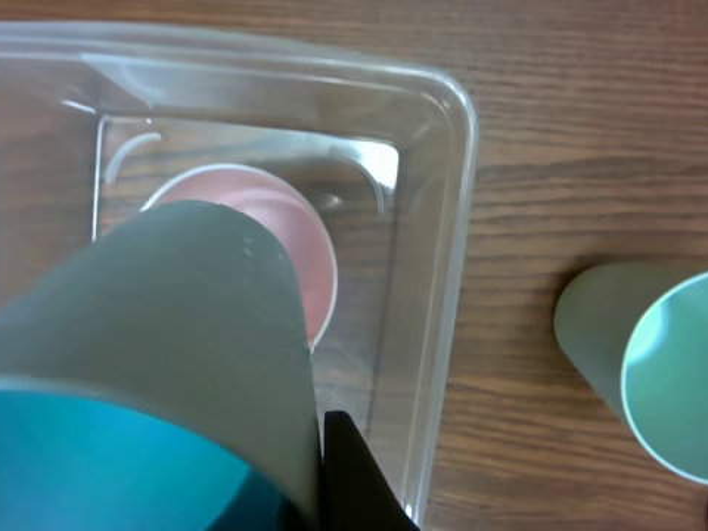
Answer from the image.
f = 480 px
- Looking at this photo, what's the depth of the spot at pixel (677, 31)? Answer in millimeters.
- 235mm
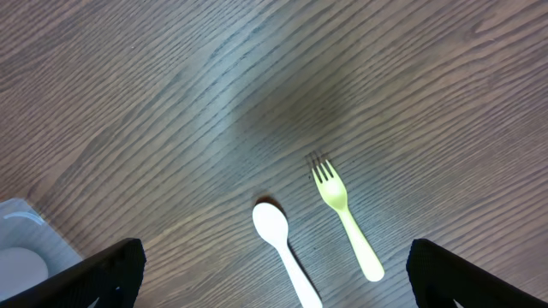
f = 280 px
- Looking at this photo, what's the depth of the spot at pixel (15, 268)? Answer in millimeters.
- 287mm
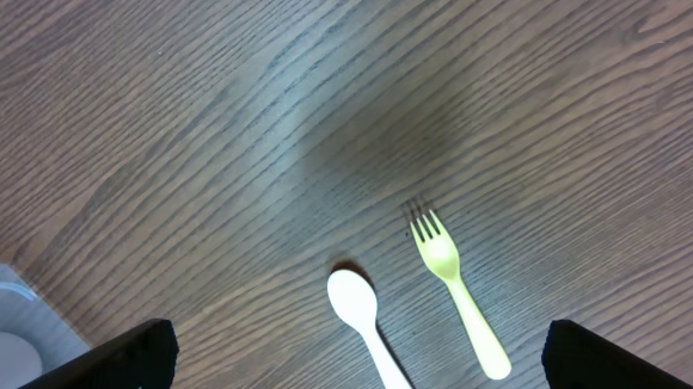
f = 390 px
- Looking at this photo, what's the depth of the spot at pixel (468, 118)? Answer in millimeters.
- 260mm
